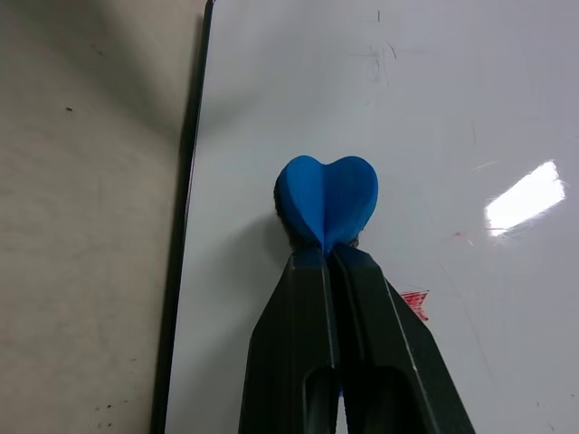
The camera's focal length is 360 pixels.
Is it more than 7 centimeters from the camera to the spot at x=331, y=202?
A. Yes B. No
A. Yes
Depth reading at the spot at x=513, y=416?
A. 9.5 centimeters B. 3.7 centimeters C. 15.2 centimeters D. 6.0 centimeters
A. 9.5 centimeters
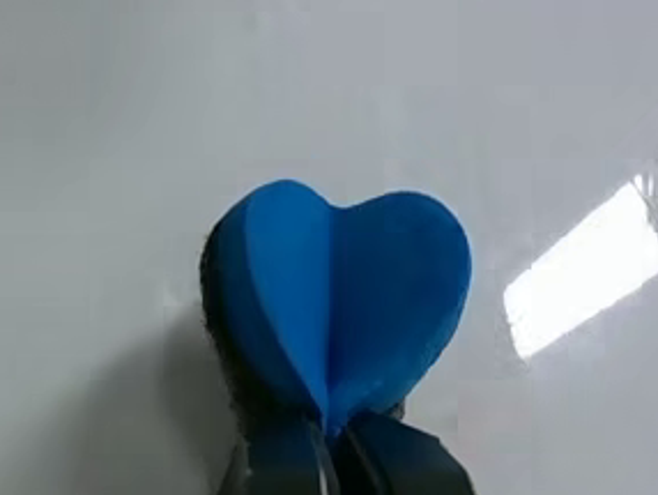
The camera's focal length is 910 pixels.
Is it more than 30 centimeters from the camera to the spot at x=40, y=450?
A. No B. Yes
A. No
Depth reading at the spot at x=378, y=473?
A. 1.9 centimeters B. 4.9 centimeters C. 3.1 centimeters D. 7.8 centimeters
D. 7.8 centimeters
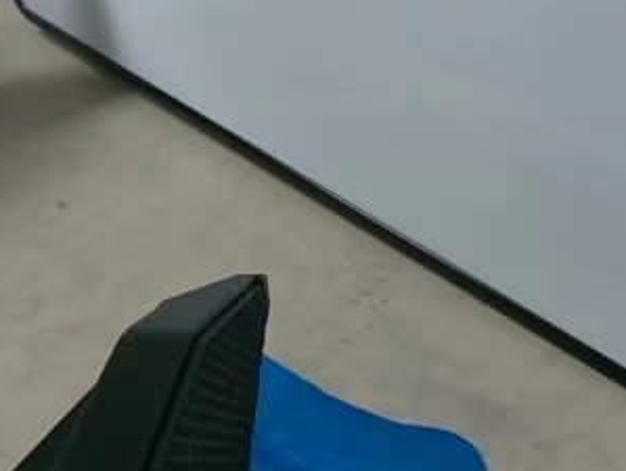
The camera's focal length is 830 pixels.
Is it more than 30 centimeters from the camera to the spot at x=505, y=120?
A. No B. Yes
A. No
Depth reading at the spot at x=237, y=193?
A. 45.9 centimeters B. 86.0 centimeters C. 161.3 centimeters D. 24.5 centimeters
D. 24.5 centimeters
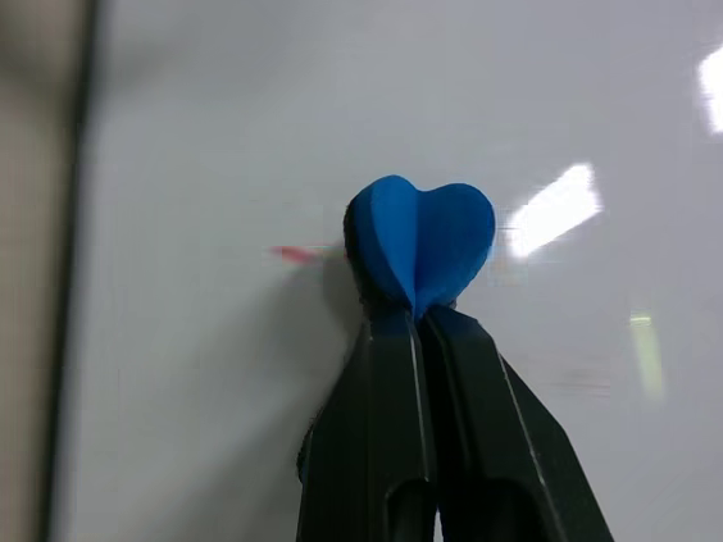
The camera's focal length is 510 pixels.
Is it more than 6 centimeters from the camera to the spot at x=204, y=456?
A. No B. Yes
B. Yes
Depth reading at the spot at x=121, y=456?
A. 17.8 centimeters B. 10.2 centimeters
B. 10.2 centimeters
